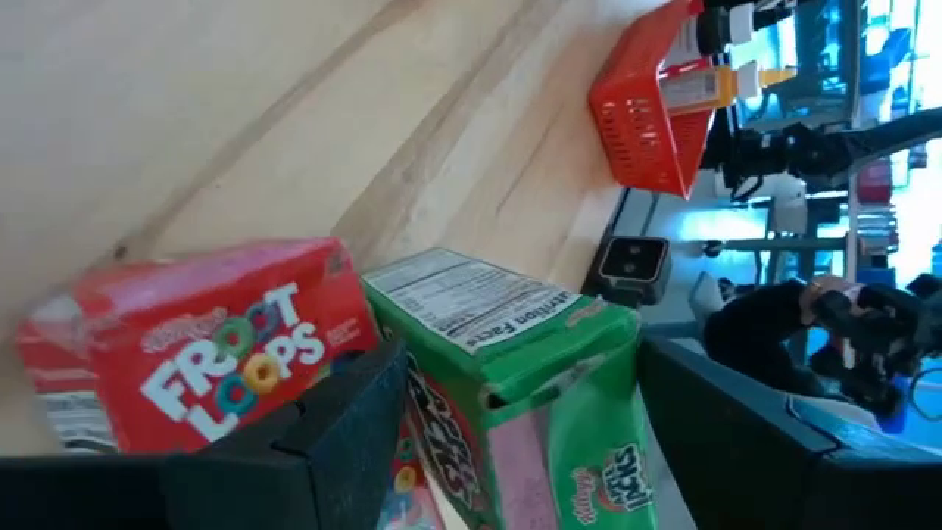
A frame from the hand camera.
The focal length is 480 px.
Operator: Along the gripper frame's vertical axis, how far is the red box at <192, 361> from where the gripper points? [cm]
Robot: down by 0.4
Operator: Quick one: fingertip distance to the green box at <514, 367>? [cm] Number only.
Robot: 1.4
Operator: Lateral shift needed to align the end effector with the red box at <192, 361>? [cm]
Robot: left by 7.8
